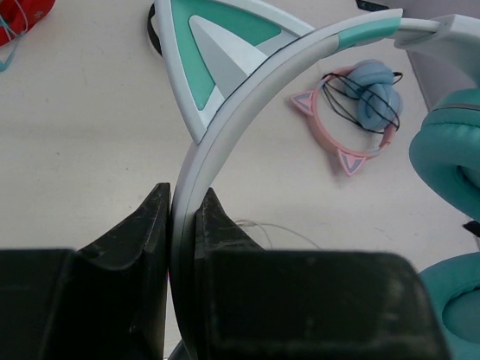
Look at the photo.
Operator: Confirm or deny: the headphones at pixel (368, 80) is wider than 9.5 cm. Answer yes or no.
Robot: yes
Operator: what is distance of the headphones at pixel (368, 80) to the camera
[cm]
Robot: 62.5 cm
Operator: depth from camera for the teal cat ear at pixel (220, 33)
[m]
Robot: 0.107 m
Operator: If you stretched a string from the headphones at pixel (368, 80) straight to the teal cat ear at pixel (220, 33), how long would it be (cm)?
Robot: 61.0 cm
